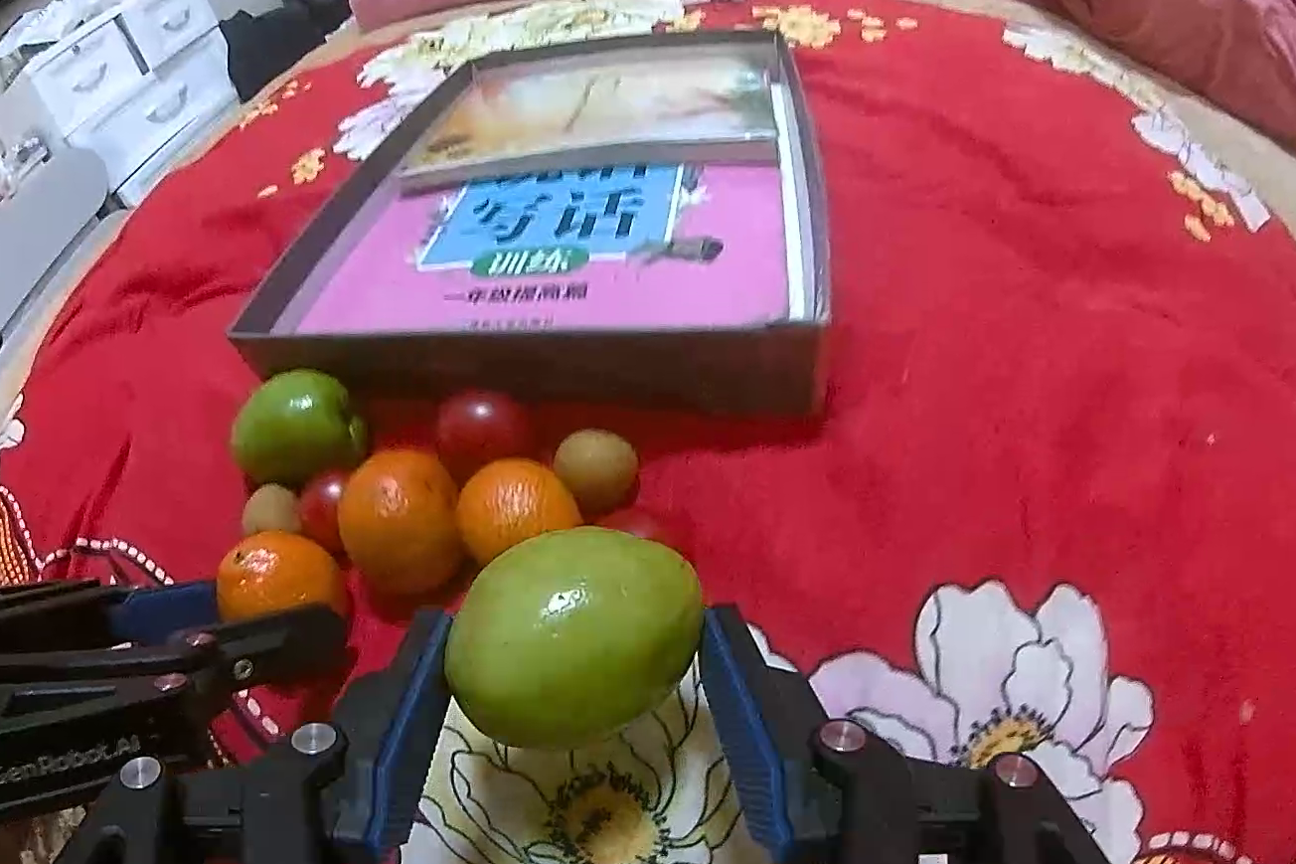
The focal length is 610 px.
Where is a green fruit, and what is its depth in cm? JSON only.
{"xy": [573, 633], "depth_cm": 9.8}
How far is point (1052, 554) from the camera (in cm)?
12.6
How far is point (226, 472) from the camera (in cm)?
22.0
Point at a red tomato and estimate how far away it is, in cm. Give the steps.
Location: (479, 427)
Opposite edges: (437, 446), (527, 412)
Size in the image = √((527 - 437)² + (446 - 412)²) = 96 px
Real size ≈ 3.0 cm
Distance from the camera = focal length × real size / size in the image = 610 × 3.0 / 96 = 19.1 cm
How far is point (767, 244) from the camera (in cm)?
22.4
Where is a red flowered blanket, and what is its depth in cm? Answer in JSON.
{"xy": [1075, 521], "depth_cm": 12.9}
